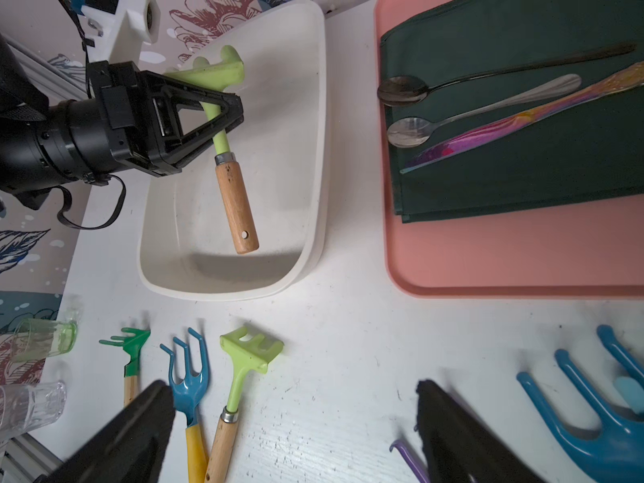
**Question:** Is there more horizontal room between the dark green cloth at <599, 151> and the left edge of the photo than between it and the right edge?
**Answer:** yes

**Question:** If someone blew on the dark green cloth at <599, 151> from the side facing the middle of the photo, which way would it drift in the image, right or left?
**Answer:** right

